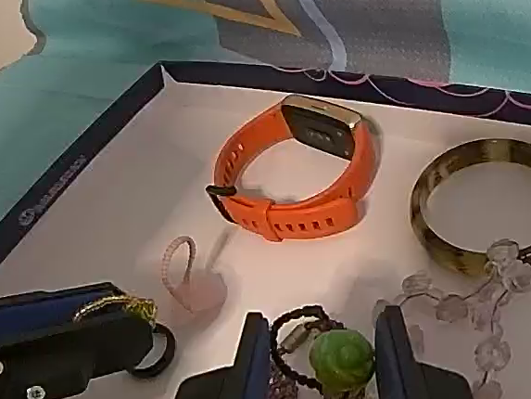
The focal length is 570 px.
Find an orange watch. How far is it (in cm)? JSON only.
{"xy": [327, 127], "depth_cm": 23.4}
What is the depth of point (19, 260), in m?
0.237
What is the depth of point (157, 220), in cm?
24.5
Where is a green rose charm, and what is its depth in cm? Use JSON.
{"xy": [343, 361], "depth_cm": 11.9}
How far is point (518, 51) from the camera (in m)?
0.254
